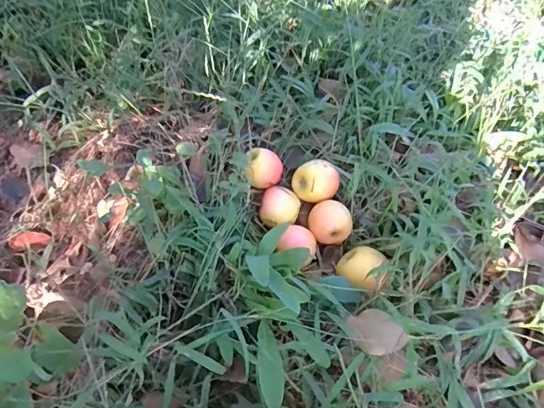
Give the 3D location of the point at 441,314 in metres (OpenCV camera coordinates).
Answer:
(0.185, 0.120, 0.454)

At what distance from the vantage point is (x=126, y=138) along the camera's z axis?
21.88 inches

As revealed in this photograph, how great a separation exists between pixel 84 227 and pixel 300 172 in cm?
29.1

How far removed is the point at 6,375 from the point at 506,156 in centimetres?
68.1

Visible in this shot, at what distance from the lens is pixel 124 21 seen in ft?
2.34

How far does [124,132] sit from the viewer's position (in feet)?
1.81

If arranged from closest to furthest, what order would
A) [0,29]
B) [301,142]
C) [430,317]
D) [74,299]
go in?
[430,317] < [74,299] < [301,142] < [0,29]

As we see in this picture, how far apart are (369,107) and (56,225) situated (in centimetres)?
46.8

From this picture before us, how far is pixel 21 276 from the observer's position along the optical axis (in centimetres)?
52.0

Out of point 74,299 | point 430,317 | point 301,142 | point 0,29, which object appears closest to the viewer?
point 430,317

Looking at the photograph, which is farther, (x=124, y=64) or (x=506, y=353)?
(x=124, y=64)

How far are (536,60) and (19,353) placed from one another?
849mm

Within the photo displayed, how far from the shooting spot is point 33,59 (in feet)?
2.30

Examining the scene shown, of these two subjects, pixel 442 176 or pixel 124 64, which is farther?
pixel 124 64

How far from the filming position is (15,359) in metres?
0.39

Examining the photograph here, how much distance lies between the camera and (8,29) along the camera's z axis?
0.67 metres

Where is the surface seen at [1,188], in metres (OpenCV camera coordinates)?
(-0.384, -0.021, 0.593)

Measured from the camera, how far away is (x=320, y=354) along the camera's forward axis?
457 millimetres

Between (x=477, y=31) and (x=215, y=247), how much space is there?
2.137 feet

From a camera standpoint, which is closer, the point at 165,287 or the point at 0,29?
the point at 165,287

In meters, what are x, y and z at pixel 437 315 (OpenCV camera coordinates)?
(0.181, 0.121, 0.455)

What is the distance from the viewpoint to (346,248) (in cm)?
54.3

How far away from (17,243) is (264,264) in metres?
0.34
